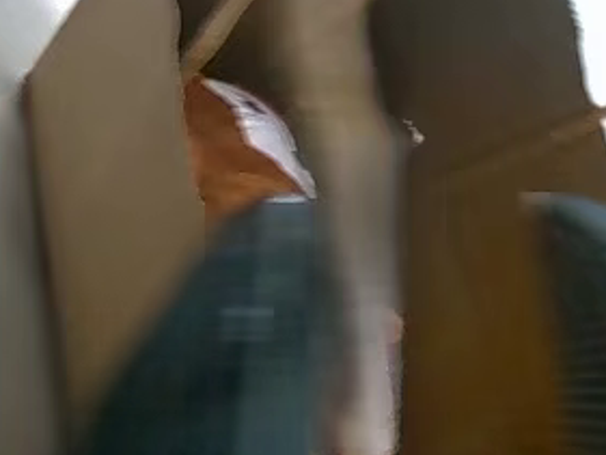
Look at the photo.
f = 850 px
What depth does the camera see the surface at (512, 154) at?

233 millimeters from the camera.

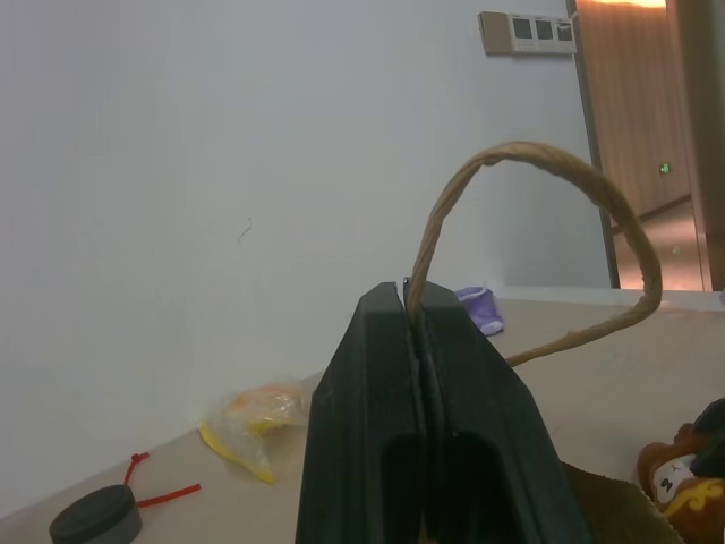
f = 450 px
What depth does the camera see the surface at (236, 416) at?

521 millimeters from the camera.

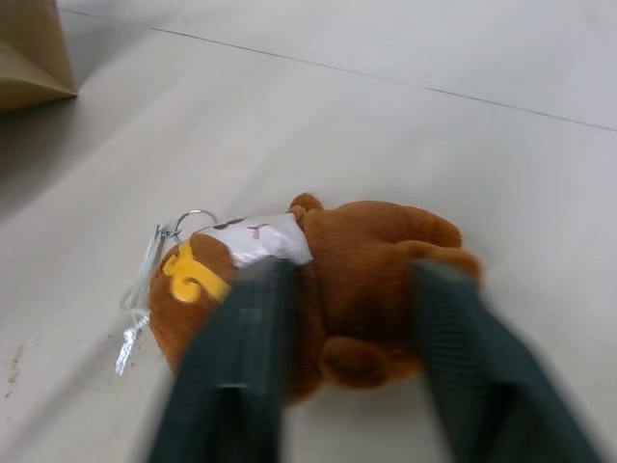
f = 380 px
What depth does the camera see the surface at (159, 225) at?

152 millimeters from the camera.

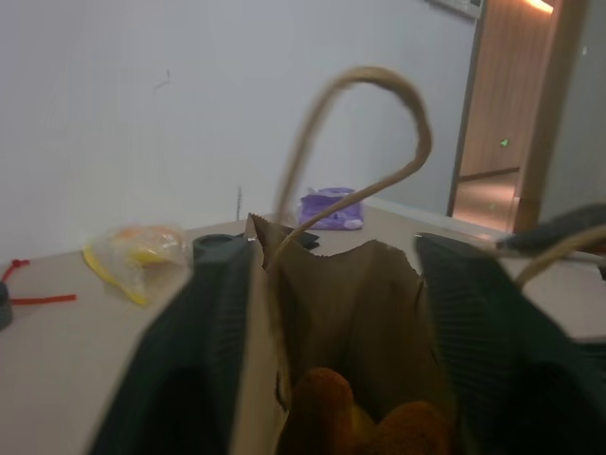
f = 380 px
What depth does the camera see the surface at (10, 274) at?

479 millimeters from the camera.

